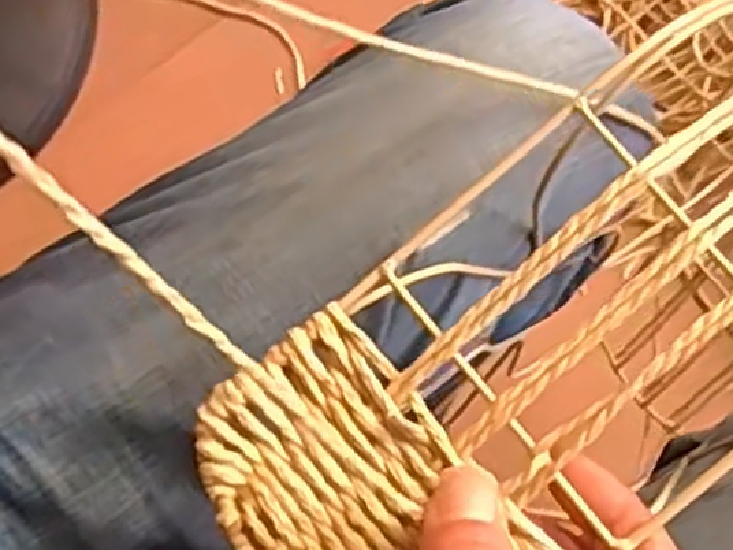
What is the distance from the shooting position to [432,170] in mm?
371

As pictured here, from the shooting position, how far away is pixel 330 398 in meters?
0.330

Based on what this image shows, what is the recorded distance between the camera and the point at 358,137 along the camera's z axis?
382mm

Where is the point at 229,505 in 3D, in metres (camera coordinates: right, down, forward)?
(-0.041, 0.072, 0.333)

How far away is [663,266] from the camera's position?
0.297m

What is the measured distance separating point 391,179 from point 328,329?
70mm

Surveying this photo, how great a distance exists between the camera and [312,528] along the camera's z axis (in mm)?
325

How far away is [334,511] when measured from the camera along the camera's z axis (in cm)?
32.4

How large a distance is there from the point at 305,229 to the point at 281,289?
2.3 centimetres

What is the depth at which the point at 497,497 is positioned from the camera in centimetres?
29.9

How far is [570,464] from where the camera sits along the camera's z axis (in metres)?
0.306

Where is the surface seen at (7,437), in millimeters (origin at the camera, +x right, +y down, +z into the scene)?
(-122, 55, 379)

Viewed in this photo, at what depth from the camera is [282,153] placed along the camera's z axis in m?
0.392

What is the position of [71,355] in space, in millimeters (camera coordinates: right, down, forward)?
(-103, 28, 385)
